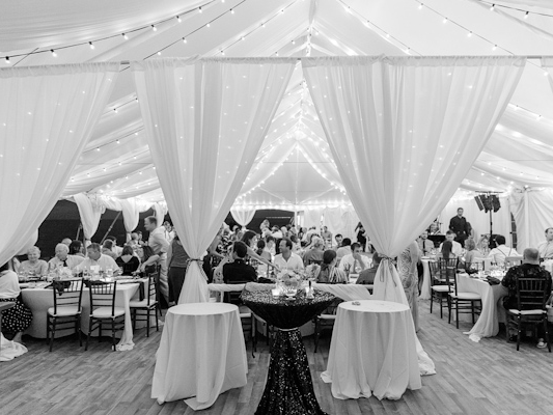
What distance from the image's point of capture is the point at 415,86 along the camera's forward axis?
4.52 metres

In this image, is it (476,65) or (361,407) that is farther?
(476,65)

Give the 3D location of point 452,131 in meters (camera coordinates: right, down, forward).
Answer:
(1.71, -0.74, 4.50)

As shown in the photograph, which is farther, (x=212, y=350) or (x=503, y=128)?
(x=503, y=128)

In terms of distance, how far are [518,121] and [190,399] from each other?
519 cm

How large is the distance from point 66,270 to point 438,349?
4985mm

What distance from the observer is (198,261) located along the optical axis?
4.52m

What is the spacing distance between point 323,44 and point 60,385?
5.75 meters

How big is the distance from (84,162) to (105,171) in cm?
147

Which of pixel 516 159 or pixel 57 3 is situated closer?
pixel 57 3

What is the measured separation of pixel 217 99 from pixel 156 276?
3007 millimetres

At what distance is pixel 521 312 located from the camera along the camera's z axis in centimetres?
538

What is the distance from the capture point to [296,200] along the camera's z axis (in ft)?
55.0

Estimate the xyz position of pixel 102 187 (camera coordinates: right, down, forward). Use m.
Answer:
(-4.39, -0.51, 11.81)

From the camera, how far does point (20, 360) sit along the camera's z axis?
16.9 ft

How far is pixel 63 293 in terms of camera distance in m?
5.80

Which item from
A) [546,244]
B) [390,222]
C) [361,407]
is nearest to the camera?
[361,407]

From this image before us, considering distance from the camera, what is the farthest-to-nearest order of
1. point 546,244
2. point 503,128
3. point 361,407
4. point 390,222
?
point 546,244, point 503,128, point 390,222, point 361,407

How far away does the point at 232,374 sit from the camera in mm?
4158

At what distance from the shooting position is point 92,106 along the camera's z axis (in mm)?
4589

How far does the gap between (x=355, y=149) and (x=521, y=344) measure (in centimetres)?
334

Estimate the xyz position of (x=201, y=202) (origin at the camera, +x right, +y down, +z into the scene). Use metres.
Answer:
(-0.71, -0.04, 4.43)

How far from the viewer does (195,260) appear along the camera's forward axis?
450cm
